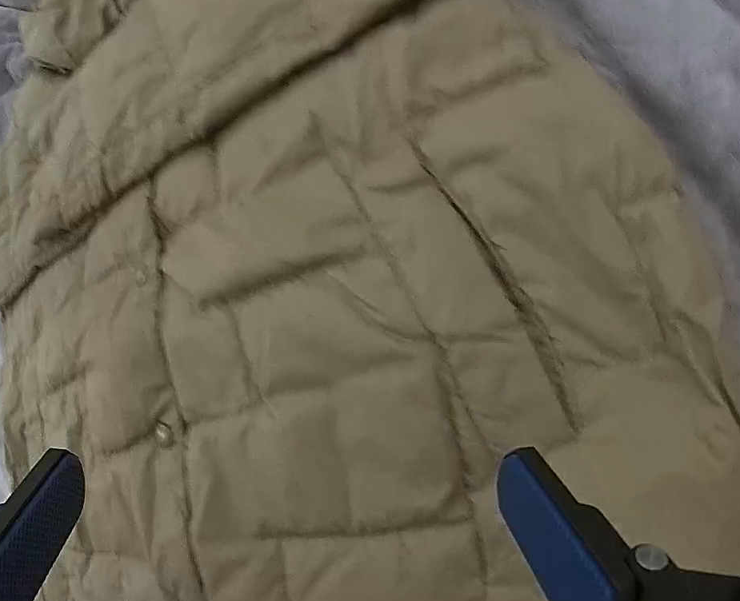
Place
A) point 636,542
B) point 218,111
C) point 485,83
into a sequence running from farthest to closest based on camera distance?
point 218,111 > point 485,83 > point 636,542

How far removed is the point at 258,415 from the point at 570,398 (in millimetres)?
147

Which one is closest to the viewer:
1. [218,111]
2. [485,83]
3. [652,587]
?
[652,587]

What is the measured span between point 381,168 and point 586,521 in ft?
0.585

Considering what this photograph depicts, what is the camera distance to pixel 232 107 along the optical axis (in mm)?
254

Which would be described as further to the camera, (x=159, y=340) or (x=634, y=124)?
(x=159, y=340)

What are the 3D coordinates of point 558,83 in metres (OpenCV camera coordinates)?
(0.083, -0.091, 0.184)

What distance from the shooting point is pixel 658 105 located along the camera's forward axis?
0.589ft

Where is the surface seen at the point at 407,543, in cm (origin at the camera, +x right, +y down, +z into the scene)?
(1.9, 10.4, 19.6)

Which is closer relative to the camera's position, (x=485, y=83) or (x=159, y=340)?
(x=485, y=83)

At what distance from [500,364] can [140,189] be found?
0.838 feet

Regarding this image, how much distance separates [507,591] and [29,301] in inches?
16.83

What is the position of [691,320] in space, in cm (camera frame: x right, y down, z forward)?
(11.8, 0.6, 15.2)

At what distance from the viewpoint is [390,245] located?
0.218m

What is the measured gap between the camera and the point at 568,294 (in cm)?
18.1

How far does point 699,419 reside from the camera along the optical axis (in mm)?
150

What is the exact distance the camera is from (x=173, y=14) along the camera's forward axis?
26.5cm

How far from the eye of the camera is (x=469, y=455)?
191mm

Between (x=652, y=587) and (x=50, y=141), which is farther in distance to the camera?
(x=50, y=141)

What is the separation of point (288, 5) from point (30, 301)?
33.5cm

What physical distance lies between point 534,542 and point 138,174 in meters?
0.309

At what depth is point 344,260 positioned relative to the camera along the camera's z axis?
22.7 centimetres

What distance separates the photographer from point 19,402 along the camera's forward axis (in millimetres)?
365
